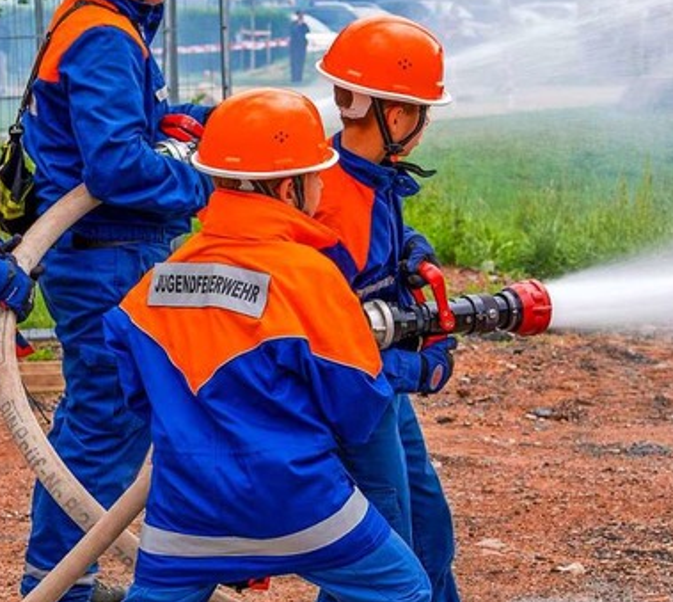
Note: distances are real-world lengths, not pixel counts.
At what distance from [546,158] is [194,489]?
49.7ft

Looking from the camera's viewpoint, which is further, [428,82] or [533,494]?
[533,494]

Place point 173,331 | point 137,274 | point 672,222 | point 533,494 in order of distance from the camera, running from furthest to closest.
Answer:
1. point 672,222
2. point 533,494
3. point 137,274
4. point 173,331

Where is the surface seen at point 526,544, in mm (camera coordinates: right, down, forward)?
(644, 825, 6454)

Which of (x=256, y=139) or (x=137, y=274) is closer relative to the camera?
(x=256, y=139)

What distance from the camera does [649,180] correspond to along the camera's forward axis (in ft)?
44.0

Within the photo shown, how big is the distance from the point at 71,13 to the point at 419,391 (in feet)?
4.99

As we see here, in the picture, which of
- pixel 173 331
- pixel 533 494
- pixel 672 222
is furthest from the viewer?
pixel 672 222

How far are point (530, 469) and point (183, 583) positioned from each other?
3.50 m

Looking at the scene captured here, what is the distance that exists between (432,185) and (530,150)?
13.7 ft

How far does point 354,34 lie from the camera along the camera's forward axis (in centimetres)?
457

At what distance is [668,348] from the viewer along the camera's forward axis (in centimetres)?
985

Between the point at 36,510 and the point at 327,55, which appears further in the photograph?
the point at 36,510

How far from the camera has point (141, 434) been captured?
17.8 ft

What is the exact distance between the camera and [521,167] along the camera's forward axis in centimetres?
1801

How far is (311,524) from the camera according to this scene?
4.08 m

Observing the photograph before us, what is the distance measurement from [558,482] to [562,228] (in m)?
4.62

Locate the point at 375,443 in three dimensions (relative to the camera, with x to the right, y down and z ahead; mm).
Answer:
(92, 335, 4490)

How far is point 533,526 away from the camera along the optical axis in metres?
6.68

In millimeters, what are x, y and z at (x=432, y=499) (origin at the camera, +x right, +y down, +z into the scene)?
(245, 507, 4860)

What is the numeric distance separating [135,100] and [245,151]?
1049mm

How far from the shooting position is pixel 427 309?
14.6 feet

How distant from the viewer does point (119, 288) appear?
5261mm
